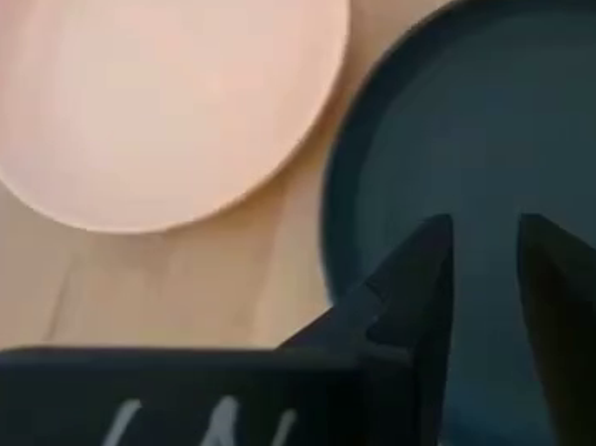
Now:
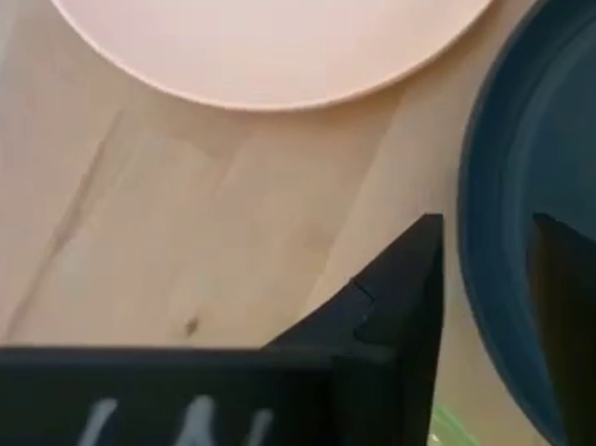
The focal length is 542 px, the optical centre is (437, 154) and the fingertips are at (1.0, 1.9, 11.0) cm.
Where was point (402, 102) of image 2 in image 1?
[288, 191]
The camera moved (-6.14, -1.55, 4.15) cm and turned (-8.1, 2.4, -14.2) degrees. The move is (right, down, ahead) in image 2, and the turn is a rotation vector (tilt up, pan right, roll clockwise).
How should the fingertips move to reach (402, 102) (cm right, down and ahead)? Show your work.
Match in image 1: (288, 191)
Lens distortion: small
Corrected for the turn = (288, 191) rotated by (8.1, -2.4, 14.2) degrees = (268, 74)
Parallax in x = 268 − 402 = -134 px
Pixels from centre = 268 − 437 = -169 px
Depth = (focal length × move right − pixels from centre × move ahead) / parallax = (542 × (-6.14) − (-169) × 4.15) / (-134) = (-3327.88 − (-701.35)) / (-134) = -2626.53 / (-134) = 19.6 cm
Right of the camera = (x − centre x) × depth / focal length = (402 − 437) × 19.6 / 542 = -1.3 cm
Down from the camera = (y − centre y) × depth / focal length = (102 − 154) × 19.6 / 542 = -1.9 cm
Offset = (right, down, depth) − fingertips = (-1.3, -1.9, 19.6) − (1.0, 1.9, 11.0) = (-2.3, -3.8, 8.6) cm
If I closed now, would that point be between the fingertips? no
